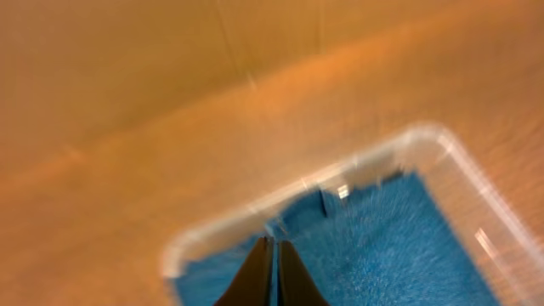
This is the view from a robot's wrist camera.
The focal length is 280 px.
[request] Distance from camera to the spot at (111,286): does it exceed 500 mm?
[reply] no
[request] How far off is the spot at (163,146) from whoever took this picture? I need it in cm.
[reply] 43.4 cm
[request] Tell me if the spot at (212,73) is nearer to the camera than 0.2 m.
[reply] no
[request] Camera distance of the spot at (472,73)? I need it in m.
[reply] 0.423 m
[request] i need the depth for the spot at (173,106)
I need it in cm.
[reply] 46.2 cm
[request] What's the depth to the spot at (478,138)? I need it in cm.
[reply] 38.1 cm
